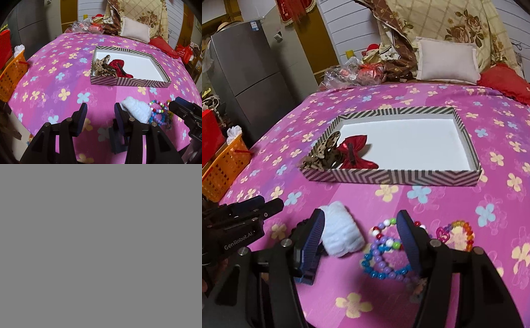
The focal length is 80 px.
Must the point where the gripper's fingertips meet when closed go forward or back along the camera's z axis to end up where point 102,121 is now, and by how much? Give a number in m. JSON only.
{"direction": "forward", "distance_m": 0.042}

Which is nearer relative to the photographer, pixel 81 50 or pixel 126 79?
pixel 126 79

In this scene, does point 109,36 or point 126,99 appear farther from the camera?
point 109,36

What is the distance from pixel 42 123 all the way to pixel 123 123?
0.690ft

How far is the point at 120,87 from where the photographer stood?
24.4 centimetres

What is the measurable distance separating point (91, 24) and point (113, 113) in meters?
1.012

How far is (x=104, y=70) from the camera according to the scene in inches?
8.28

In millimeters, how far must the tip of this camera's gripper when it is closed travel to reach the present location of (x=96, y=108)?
71

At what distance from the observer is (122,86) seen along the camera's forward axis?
0.804 feet

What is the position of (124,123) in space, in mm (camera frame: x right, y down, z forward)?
(25, 41, 73)

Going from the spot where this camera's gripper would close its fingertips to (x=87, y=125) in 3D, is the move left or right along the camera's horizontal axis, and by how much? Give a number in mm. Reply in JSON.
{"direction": "left", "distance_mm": 32}

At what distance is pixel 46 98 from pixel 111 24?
0.976 meters

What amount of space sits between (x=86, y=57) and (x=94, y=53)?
5.6 centimetres

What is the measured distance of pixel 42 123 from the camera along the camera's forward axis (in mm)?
149

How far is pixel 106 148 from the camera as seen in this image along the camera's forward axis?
0.424 ft

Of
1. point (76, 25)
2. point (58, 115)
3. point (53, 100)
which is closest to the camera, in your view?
point (58, 115)

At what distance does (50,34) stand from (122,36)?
1421 millimetres

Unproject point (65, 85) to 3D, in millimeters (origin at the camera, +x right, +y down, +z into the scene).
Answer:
(-119, 2, 237)

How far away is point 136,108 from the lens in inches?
6.07

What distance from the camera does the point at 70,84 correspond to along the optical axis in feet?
0.790

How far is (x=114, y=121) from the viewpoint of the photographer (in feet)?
0.565

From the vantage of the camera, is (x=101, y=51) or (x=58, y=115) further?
(x=101, y=51)

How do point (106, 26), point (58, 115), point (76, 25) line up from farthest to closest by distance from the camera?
1. point (106, 26)
2. point (76, 25)
3. point (58, 115)

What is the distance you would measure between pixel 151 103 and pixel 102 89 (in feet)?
0.527

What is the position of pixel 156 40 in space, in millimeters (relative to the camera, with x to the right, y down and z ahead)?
(692, -554, 656)

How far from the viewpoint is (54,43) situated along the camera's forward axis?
49.4 centimetres

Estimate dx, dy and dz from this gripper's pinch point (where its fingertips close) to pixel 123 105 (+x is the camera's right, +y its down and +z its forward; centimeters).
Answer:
(5.3, 1.4, 4.3)
